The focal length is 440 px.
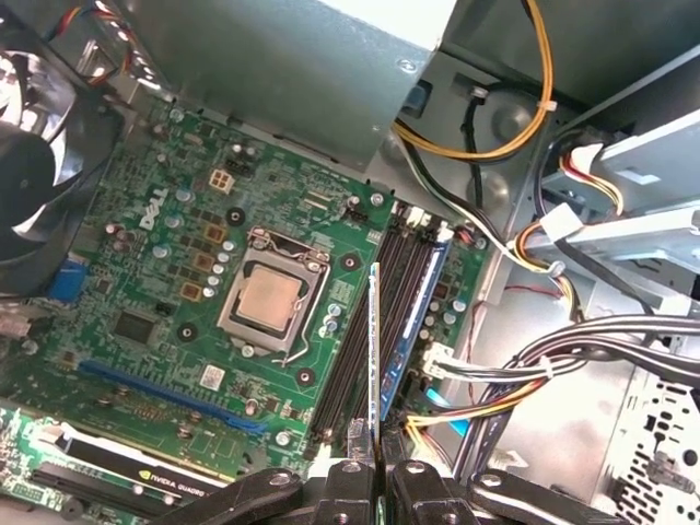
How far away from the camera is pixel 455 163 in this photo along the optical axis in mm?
294

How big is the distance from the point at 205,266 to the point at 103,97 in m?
0.102

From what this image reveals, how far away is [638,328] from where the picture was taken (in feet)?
0.696

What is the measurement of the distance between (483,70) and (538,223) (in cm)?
12.2

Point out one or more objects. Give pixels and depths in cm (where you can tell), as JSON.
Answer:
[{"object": "bundled cables", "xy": [569, 361]}, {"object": "green motherboard", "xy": [163, 252], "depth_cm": 25.1}, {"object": "square silver processor socket", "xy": [269, 301], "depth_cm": 25.9}, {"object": "blue-edged stick", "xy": [424, 295], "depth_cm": 24.8}]

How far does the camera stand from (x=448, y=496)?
0.286 feet

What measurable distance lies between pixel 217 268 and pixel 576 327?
202 mm

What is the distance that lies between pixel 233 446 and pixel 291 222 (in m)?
0.131

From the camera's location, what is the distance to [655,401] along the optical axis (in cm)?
29.4

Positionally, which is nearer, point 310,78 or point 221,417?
point 310,78

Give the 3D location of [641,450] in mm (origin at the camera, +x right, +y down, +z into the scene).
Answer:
(199, 124, 291)

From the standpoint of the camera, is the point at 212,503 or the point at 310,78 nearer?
the point at 212,503

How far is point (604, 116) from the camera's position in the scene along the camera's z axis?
0.796 ft

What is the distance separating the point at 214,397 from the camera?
25.9 cm

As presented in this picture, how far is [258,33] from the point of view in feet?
0.537

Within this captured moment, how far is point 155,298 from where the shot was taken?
0.257 meters

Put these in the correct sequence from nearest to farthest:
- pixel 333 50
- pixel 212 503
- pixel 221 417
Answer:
pixel 212 503, pixel 333 50, pixel 221 417

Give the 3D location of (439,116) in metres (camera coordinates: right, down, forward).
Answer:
(0.061, -0.103, 0.293)
